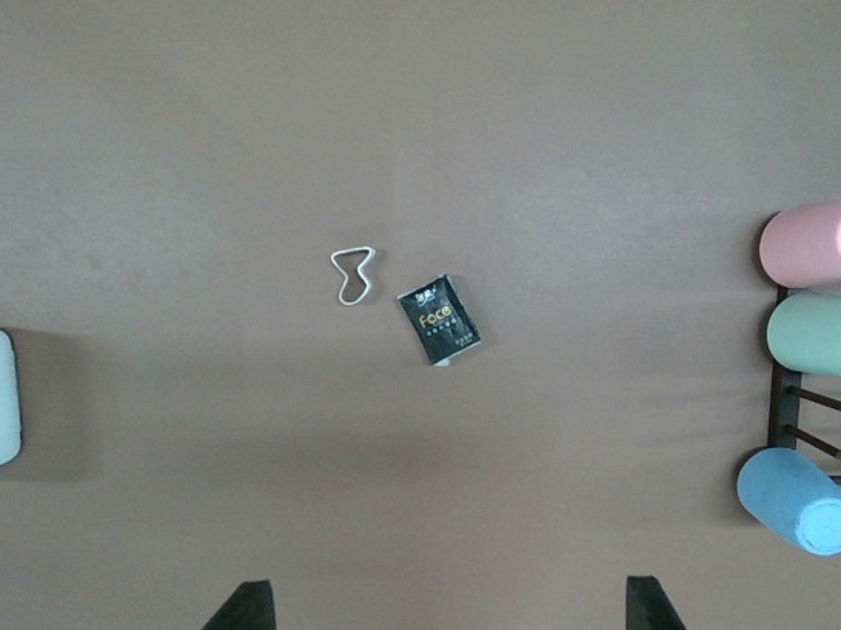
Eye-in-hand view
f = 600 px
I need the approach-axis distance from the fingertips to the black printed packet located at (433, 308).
41.4 centimetres.
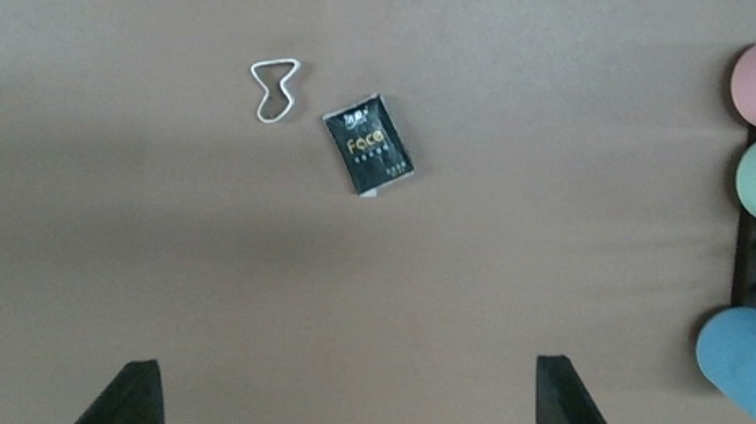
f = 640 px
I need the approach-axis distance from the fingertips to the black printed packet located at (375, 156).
37.3 centimetres.
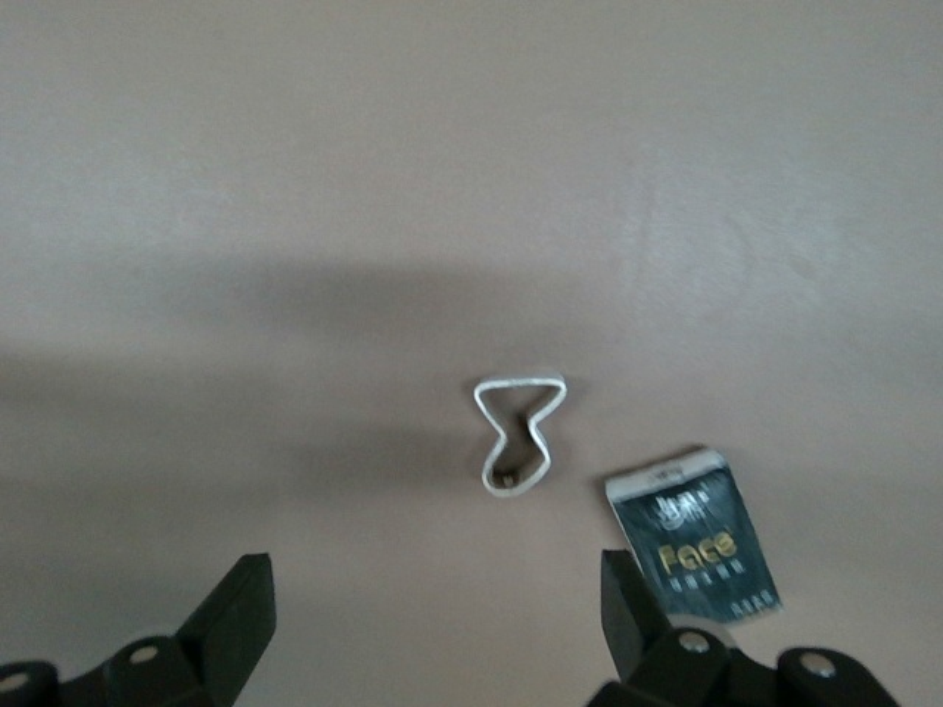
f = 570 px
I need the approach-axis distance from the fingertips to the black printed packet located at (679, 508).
7.3 centimetres.
